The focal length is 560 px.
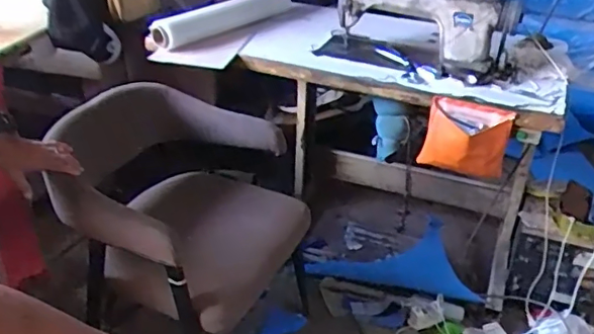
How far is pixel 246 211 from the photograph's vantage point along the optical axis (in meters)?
1.628

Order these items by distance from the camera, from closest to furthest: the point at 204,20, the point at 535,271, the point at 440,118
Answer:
the point at 440,118 → the point at 204,20 → the point at 535,271

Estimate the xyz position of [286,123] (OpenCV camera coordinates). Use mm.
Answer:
(-43, -175, 2294)

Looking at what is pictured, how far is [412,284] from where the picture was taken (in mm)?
1864

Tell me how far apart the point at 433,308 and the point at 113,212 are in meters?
1.100

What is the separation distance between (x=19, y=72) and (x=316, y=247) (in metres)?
1.340

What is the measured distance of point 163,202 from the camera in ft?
5.586

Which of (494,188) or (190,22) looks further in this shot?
(494,188)

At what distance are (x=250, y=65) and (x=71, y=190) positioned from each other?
2.257 feet

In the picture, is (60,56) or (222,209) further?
(60,56)

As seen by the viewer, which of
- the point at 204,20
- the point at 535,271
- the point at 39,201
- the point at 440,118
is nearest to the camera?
the point at 39,201

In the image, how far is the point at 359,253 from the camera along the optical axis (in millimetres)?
2011

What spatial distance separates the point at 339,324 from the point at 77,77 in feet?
4.323

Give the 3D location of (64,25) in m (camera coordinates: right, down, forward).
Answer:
(-0.761, -0.461, 1.845)

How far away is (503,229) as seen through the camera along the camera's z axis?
78.45 inches

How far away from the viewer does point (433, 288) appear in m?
1.837

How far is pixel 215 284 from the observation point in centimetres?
122.9

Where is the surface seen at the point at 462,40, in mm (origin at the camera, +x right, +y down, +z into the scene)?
(443, -337, 1513)

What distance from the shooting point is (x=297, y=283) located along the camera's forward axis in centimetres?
200.8

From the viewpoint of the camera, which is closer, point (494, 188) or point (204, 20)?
point (204, 20)

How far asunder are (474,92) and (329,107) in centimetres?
96.8

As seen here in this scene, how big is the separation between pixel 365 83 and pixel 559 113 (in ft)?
1.647

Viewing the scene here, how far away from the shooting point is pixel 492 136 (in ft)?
4.634
